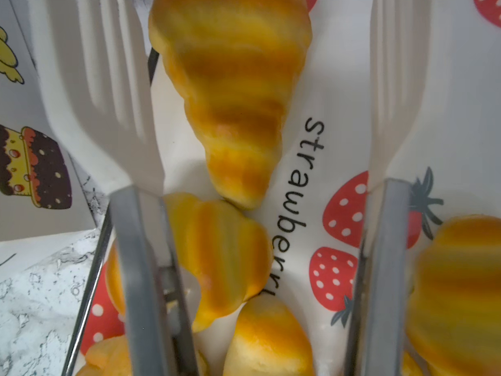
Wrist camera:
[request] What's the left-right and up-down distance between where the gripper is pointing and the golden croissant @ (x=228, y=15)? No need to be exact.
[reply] Left by 2 cm, up by 10 cm.
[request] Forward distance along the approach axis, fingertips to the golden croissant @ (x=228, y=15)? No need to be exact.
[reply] 8 cm.
